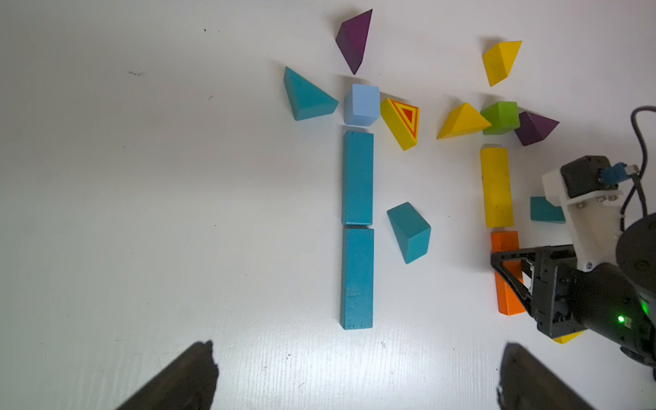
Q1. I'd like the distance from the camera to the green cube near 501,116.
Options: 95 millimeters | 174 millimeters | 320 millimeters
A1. 320 millimeters

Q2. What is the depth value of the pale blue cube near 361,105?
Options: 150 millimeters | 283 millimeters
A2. 283 millimeters

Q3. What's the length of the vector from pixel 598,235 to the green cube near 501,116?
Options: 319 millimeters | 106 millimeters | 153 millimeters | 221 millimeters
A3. 153 millimeters

